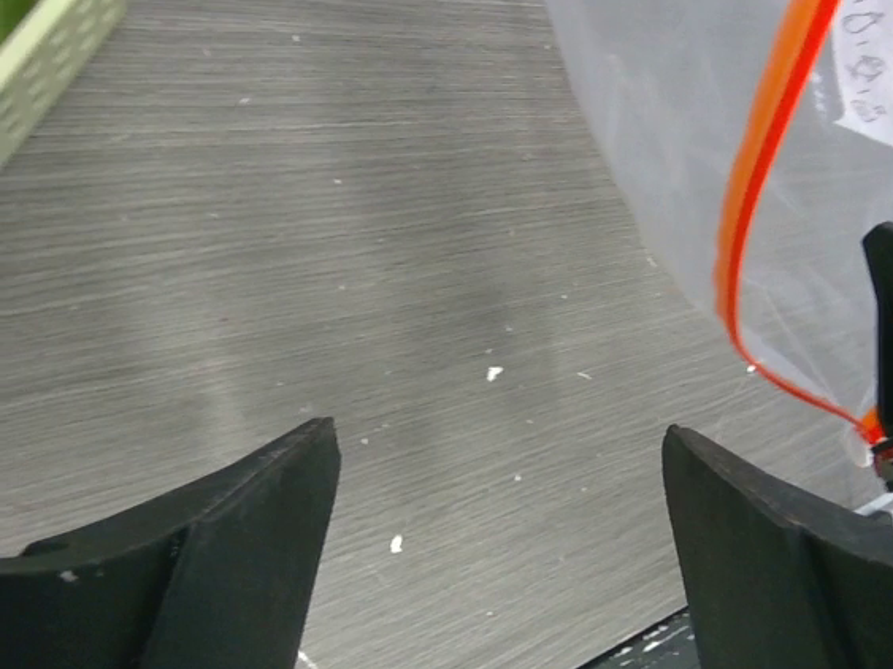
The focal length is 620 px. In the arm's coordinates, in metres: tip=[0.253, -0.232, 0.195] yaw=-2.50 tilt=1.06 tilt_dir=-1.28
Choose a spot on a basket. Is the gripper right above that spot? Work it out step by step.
Basket: pixel (40, 45)
Where the gripper would land: (309, 420)
Offset right in the image ≈ -0.106 m
Offset up in the image ≈ 0.117 m
Image right, in the arm's axes = (cos(yaw), sin(yaw)) = (cos(-2.50), sin(-2.50)) = (-0.801, -0.598)
Image up, in the arm's axes = (-sin(yaw), cos(yaw)) = (0.598, -0.801)
Move = offset right × image right + offset up × image up = -0.106 × (-0.801, -0.598) + 0.117 × (0.598, -0.801) = (0.155, -0.030) m
Target = tip + move = (0.253, -0.232) + (0.155, -0.030) = (0.408, -0.262) m
Length of the move = √(0.155² + (-0.030)²) = 0.158 m
Lined up (within 0.02 m)? 0.158 ≥ 0.02, so no
